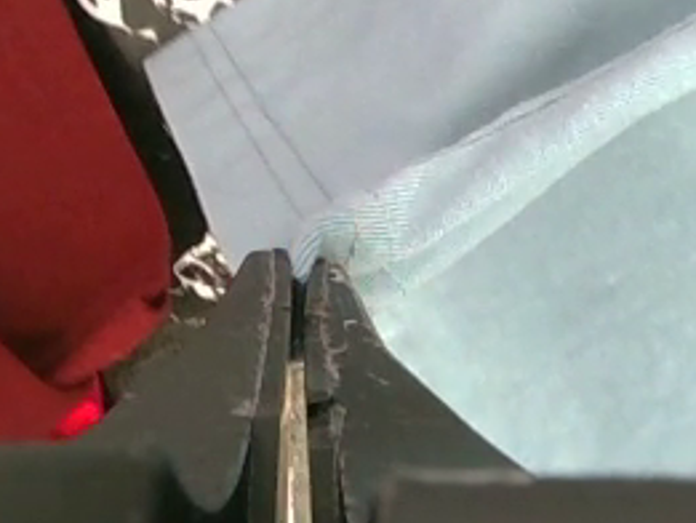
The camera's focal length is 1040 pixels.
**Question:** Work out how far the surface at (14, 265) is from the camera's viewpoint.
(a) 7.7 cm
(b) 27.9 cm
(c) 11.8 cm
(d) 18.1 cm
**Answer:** (b)

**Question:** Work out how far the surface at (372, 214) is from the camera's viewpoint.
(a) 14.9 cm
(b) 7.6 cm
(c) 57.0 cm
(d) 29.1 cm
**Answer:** (a)

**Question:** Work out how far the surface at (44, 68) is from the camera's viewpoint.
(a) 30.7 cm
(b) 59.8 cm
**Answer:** (a)

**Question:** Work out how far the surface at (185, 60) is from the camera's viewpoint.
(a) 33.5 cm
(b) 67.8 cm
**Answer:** (a)

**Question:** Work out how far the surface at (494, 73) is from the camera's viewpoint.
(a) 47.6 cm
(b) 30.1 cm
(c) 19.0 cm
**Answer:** (b)

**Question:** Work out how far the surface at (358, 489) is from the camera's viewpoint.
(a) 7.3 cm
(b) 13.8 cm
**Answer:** (a)

